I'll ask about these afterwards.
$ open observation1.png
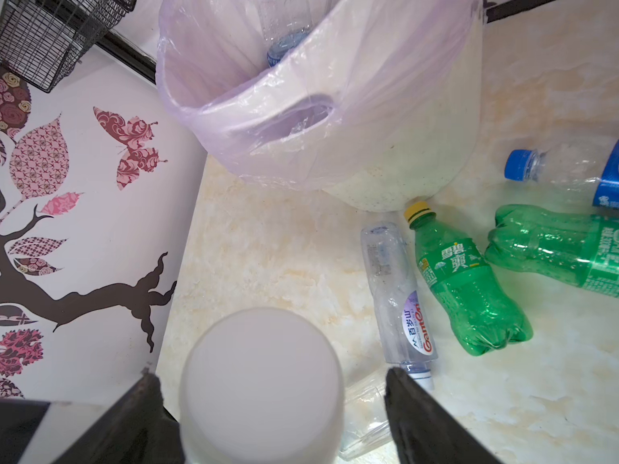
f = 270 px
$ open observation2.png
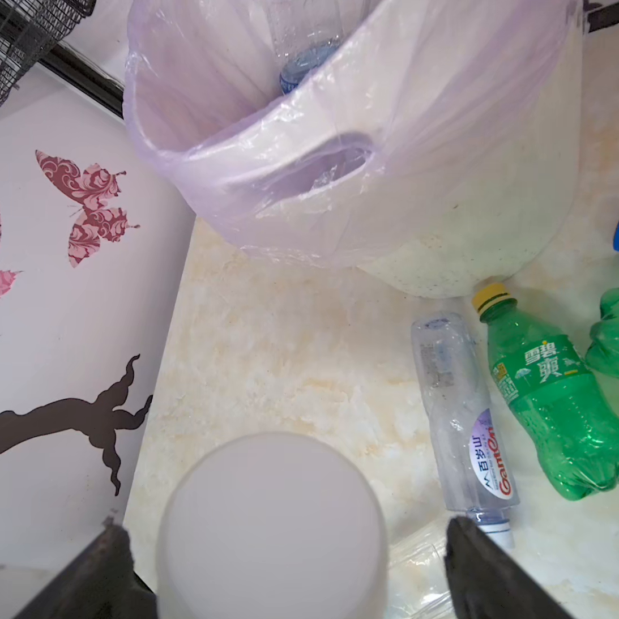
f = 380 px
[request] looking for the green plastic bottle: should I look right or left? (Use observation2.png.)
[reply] right
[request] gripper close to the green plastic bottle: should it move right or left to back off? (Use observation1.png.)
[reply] left
